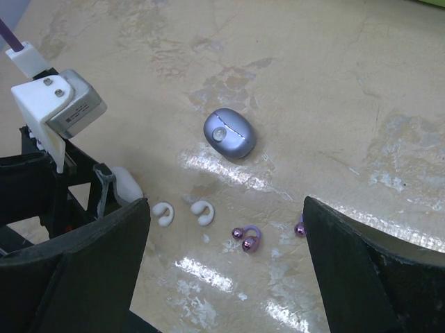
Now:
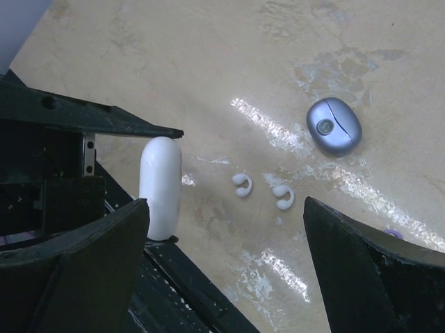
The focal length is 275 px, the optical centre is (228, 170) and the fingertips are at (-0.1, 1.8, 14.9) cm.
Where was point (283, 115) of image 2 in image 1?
[188, 138]
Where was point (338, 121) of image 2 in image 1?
[229, 125]
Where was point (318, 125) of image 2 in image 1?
[213, 135]
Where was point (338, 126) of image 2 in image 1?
[230, 130]
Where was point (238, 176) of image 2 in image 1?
[157, 207]
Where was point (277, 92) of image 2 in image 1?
[178, 121]
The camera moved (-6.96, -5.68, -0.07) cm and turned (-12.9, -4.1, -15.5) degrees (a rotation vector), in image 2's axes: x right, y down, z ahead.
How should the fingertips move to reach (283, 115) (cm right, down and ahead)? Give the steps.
Same point in image 1: (188, 138)
Lens distortion: small
Without the rotation = (188, 138) rotated by (12.9, 4.1, 15.5) degrees = (225, 66)
Disparity in x = 225 - 283 = -58 px
Pixels from centre = 225 - 228 = -3 px
Depth = (focal length · move right - pixels from centre · move ahead) / disparity = (275 · (-6.96) - (-3) · (-0.07)) / (-58) = (-1914 - 0.21) / (-58) = -1914.21 / (-58) = 33.0 cm
Right of the camera = (x - centre x) · depth / focal length = (283 - 228) · 33.0 / 275 = 6.6 cm
Down from the camera = (y - centre y) · depth / focal length = (115 - 170) · 33.0 / 275 = -6.6 cm
Offset = (right, down, depth) - fingertips = (6.6, -6.6, 33.0) - (-0.1, 1.8, 14.9) = (6.7, -8.4, 18.1) cm
Between the fingers? no
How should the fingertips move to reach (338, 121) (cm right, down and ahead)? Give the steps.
Same point in image 1: (229, 125)
Lens distortion: small
Without the rotation = (229, 125) rotated by (12.9, 4.1, 15.5) degrees = (271, 63)
Disparity in x = 271 - 338 = -67 px
Pixels from centre = 271 - 228 = 43 px
Depth = (focal length · move right - pixels from centre · move ahead) / disparity = (275 · (-6.96) - 43 · (-0.07)) / (-67) = (-1914 - (-3.01)) / (-67) = -1910.99 / (-67) = 28.5 cm
Right of the camera ≈ 11.6 cm
Down from the camera ≈ -5.2 cm
Offset = (right, down, depth) - fingertips = (11.6, -5.2, 28.5) - (-0.1, 1.8, 14.9) = (11.7, -7.0, 13.6) cm
Between the fingers? no
